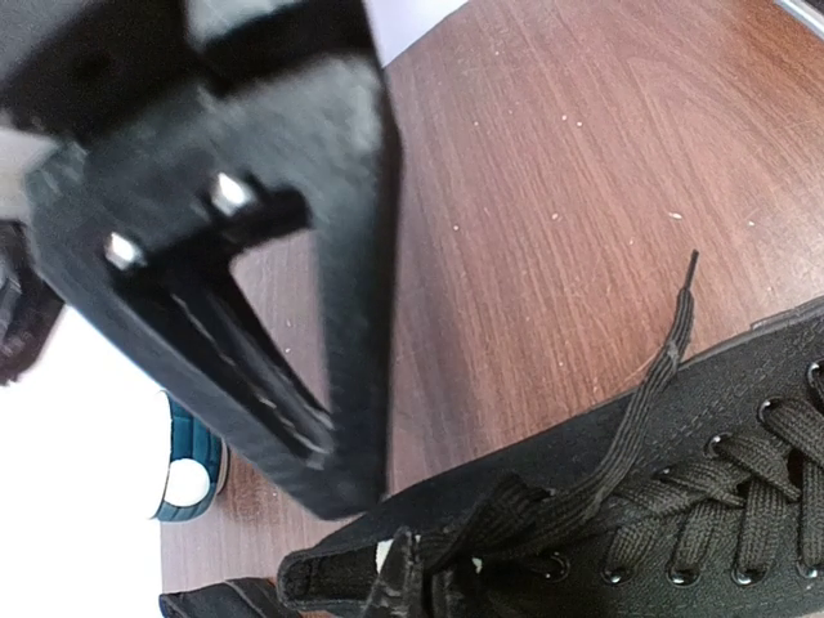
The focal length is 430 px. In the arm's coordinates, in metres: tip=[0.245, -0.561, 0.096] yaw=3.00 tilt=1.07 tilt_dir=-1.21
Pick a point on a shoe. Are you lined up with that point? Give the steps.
Shoe: at (671, 502)
Going straight down, the gripper lands at: (566, 529)
Offset right in the image ≈ 0.052 m
Offset up in the image ≈ 0.005 m
Image right, in the arm's axes = (cos(yaw), sin(yaw)) = (cos(3.00), sin(3.00)) = (-0.990, 0.141)
Image up, in the arm's axes = (-sin(yaw), cos(yaw)) = (-0.141, -0.990)
Move = offset right × image right + offset up × image up = 0.052 × (-0.990, 0.141) + 0.005 × (-0.141, -0.990) = (-0.052, 0.002) m
Target = tip + move = (0.245, -0.561) + (-0.052, 0.002) = (0.193, -0.559) m
Length of the move = √((-0.052)² + 0.002²) = 0.052 m
Lined up (within 0.02 m)? 0.052 ≥ 0.02, so no
